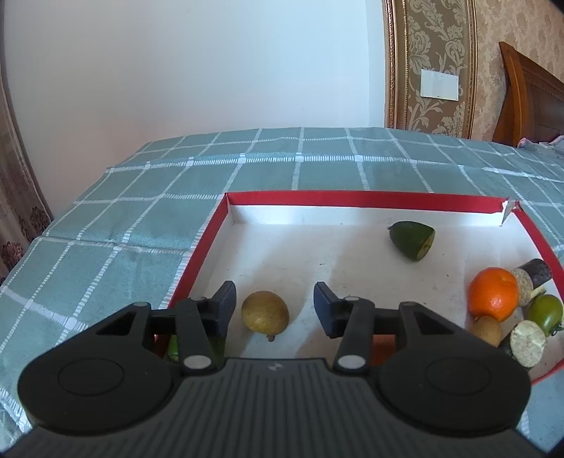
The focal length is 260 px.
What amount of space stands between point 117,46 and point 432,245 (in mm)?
832

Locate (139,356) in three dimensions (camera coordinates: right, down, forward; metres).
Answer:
(-0.036, 0.036, 0.057)

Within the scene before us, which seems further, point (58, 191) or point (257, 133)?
point (58, 191)

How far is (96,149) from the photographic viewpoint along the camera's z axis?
65.9 centimetres

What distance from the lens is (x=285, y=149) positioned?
0.423m

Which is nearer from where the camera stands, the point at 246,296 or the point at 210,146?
the point at 246,296

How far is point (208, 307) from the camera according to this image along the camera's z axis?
0.355 feet

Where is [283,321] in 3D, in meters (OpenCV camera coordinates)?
(0.005, 0.058, 0.149)

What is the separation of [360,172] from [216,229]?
21.5 centimetres

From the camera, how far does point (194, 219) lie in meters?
0.279

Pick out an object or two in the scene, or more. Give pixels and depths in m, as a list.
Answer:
- yellow fruit [265, 311]: 0.145 m
- tray [293, 199]: 0.240 m
- small brown fruit [487, 329]: 0.113 m

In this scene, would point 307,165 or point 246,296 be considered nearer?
point 246,296

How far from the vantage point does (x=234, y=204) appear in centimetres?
24.6

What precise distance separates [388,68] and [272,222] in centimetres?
61.0

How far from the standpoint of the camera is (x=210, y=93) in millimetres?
644

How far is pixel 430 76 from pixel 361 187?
59.7cm

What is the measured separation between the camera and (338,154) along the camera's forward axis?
39.0 cm

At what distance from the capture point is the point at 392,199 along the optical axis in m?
0.227
